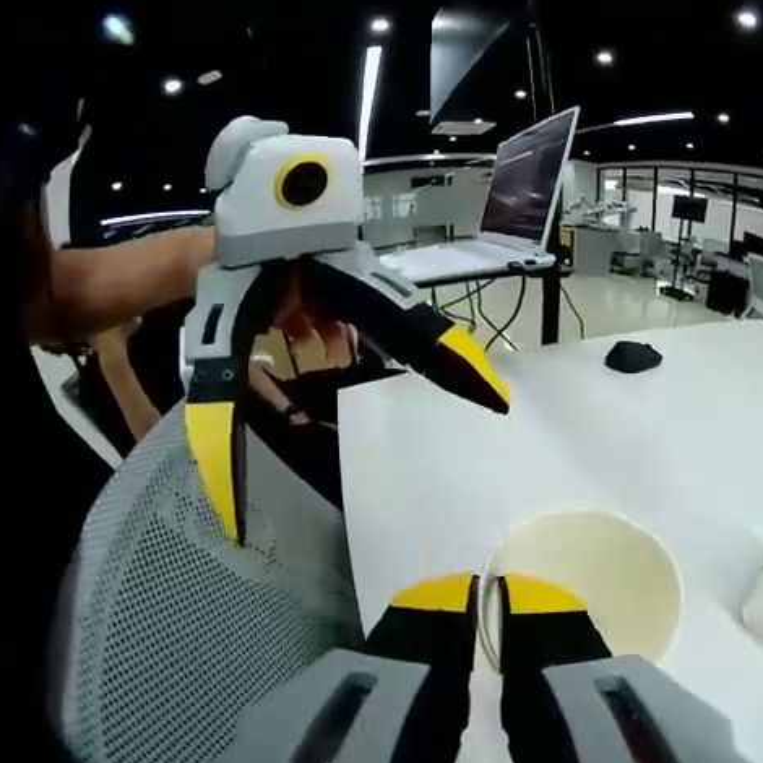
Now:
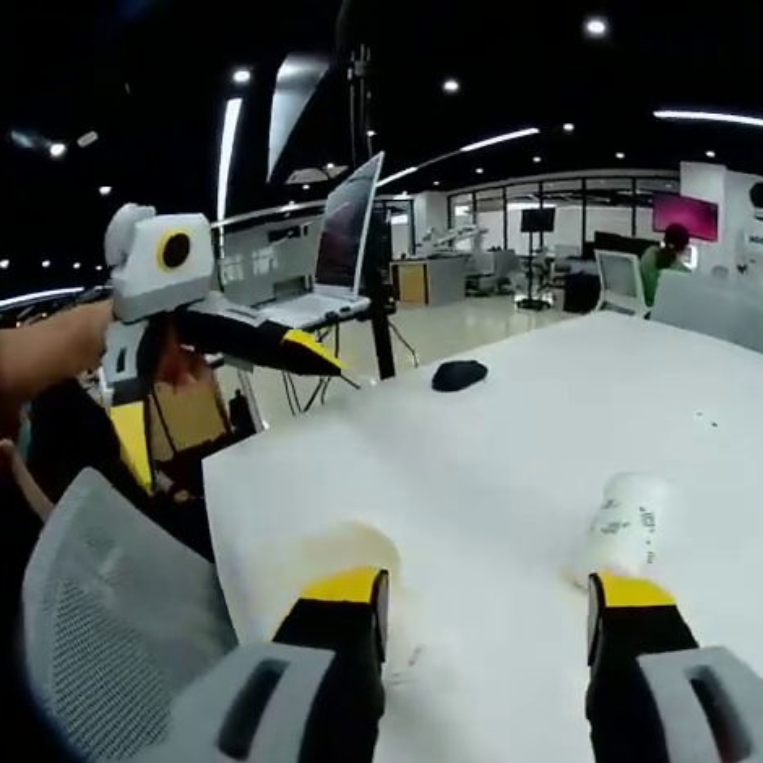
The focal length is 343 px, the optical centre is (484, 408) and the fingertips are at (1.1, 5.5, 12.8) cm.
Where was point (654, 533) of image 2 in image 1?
out of view
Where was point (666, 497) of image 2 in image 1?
out of view
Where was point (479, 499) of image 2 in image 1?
[657, 503]
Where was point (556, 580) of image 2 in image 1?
[724, 612]
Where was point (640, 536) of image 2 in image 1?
out of view
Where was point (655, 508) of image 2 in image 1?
out of view
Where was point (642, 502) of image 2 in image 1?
out of view
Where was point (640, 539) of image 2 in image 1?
out of view
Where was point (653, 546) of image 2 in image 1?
out of view
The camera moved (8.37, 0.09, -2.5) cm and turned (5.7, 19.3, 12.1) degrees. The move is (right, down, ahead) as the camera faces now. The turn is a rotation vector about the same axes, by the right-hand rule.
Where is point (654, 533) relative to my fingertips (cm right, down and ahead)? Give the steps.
Same point in image 1: out of view, so can't triangulate
Estimated depth: about 21.2 cm
Right of the camera: about 12.1 cm
Down from the camera: about 8.9 cm
From the fingertips = (right, down, depth) - fingertips = (12.1, 8.9, 21.2) - (1.1, 5.5, 12.8) = (11.0, 3.4, 8.4) cm
Between the fingers? no
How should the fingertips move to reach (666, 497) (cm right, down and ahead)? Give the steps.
Same point in image 1: out of view, so can't triangulate
Estimated depth: about 23.4 cm
Right of the camera: about 14.1 cm
Down from the camera: about 6.9 cm
From the fingertips = (right, down, depth) - fingertips = (14.1, 6.9, 23.4) - (1.1, 5.5, 12.8) = (13.0, 1.4, 10.6) cm
Between the fingers? no
